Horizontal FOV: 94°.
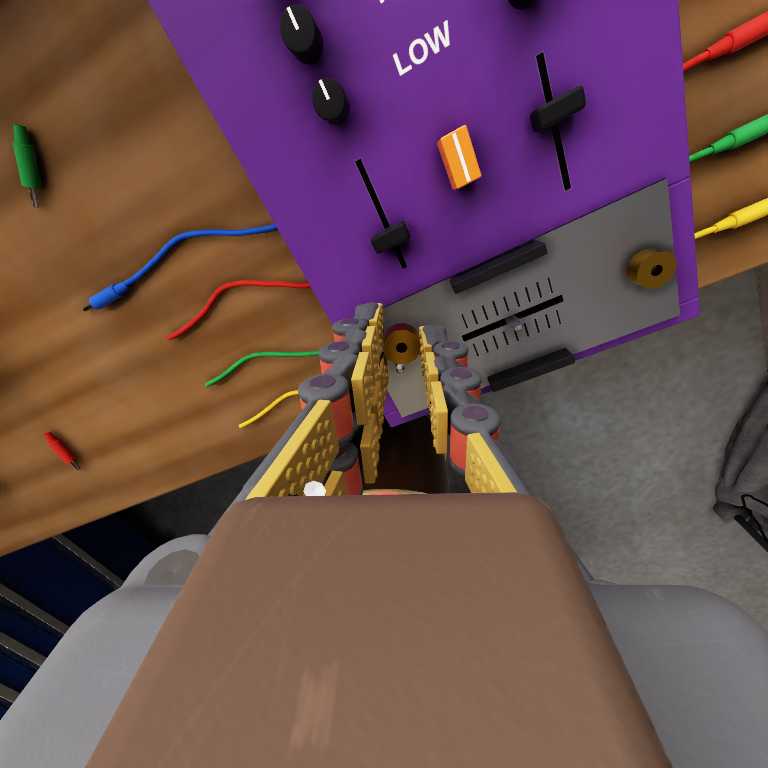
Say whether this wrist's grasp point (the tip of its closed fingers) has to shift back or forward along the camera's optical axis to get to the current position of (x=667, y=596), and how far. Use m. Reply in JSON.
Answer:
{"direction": "back", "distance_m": 0.124}

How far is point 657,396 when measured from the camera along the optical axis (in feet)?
4.27

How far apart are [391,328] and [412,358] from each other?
0.02 metres

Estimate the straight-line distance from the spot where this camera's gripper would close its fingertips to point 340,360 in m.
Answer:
0.05

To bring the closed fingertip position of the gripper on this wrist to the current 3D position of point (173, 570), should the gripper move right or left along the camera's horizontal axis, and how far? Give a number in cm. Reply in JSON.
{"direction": "left", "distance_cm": 4.1}

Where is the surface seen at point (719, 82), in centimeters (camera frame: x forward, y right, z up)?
(21.0, 19.8, 17.8)

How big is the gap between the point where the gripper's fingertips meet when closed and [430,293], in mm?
58

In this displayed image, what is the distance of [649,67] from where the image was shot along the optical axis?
15.6 cm

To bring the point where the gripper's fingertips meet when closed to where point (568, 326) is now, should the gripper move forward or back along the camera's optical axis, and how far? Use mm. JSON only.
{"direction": "forward", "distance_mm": 44}

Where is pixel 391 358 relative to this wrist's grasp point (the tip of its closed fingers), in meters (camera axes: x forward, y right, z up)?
(0.012, -0.005, 0.001)

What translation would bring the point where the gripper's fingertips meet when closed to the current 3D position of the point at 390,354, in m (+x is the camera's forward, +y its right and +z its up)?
(0.011, -0.005, 0.003)

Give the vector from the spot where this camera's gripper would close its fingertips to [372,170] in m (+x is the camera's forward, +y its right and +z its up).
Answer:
(0.012, -0.015, 0.096)

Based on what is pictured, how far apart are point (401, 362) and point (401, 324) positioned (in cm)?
1.9

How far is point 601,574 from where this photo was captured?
1.81m

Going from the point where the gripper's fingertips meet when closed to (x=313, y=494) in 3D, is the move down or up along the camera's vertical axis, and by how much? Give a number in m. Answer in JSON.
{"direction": "down", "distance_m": 0.023}

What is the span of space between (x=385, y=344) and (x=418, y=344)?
1.6 centimetres

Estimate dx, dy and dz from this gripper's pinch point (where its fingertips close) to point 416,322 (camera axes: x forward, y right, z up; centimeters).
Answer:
(4.7, 1.1, 2.5)

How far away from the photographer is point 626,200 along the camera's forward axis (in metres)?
0.18

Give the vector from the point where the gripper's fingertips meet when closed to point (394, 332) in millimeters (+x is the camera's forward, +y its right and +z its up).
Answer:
(5, -4, 13)

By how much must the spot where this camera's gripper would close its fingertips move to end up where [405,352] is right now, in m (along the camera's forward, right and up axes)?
(0.010, 0.002, 0.004)
